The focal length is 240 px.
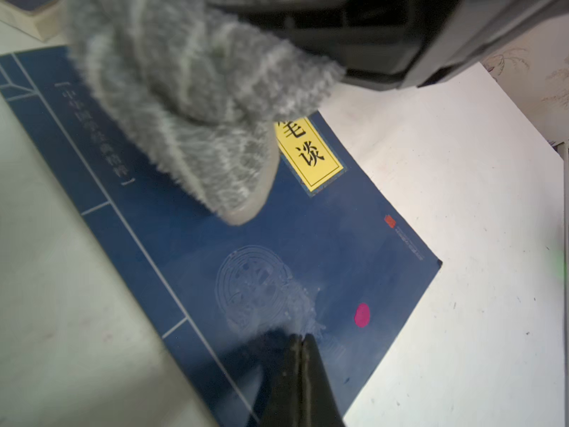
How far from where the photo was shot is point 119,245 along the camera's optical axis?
0.10 meters

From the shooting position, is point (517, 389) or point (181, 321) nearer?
point (181, 321)

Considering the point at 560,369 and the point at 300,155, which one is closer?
the point at 300,155

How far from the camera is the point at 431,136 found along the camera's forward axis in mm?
212

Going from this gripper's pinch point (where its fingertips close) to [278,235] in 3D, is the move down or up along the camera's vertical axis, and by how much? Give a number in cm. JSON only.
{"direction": "up", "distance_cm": 3.9}

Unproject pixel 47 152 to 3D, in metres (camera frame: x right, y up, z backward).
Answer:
(-0.089, 0.022, -0.098)

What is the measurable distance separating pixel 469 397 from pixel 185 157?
0.613 ft

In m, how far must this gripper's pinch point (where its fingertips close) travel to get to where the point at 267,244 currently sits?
0.04

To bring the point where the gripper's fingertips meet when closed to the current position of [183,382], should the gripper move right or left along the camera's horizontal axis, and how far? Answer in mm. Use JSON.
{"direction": "left", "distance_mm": 43}

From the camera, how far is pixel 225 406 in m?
0.09

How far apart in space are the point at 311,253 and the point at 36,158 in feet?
0.38

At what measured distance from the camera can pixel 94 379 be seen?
0.08 metres

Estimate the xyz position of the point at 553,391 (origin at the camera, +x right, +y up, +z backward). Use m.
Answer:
(0.195, -0.121, -0.159)

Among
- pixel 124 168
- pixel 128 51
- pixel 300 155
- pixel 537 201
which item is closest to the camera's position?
pixel 128 51

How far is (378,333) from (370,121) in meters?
0.14

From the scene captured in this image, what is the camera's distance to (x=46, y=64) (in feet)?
0.35

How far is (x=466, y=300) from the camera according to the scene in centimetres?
15.6

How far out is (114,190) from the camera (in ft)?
0.33

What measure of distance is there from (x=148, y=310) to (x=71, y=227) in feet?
0.13

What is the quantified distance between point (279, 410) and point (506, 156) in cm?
35.3

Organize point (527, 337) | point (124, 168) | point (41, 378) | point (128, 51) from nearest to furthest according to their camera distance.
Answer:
point (128, 51)
point (41, 378)
point (124, 168)
point (527, 337)

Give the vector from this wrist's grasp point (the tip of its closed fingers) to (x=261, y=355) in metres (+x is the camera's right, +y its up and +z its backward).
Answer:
(-0.017, -0.005, -0.005)

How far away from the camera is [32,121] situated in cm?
9.9

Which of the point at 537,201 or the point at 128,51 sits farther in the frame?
the point at 537,201

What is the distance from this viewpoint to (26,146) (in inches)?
3.78

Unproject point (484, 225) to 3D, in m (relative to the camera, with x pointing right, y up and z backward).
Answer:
(0.176, -0.010, -0.197)

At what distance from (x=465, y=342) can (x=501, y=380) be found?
3.5 cm
